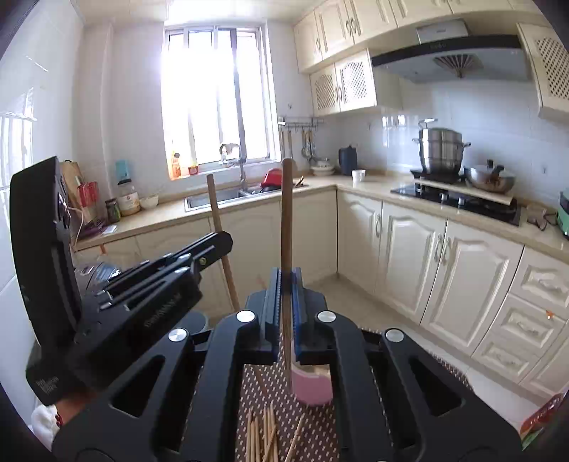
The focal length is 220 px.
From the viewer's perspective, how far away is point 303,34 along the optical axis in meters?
1.537

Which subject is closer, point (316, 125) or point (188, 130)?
point (188, 130)

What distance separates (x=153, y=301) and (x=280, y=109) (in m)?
2.049

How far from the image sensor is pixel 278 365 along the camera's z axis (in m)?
0.355

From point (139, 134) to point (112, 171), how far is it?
35.7 cm

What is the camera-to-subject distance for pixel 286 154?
78.02 inches

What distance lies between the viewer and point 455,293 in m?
0.800

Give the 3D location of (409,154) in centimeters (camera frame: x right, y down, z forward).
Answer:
(101.7, -52.8, 152.3)

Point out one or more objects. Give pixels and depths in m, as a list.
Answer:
- pink cup [313, 389]: 0.239 m
- mat [253, 385]: 0.311 m

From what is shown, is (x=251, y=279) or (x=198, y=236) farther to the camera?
(x=251, y=279)

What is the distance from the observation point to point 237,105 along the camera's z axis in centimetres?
174.3

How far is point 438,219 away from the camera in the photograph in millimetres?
855

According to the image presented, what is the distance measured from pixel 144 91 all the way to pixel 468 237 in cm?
227.3

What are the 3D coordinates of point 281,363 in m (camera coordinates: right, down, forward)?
(-0.007, 0.279, 0.357)

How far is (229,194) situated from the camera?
1.546m

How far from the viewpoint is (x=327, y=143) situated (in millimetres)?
2121

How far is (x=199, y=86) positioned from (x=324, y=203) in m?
1.465

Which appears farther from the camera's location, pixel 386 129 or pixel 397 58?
pixel 386 129
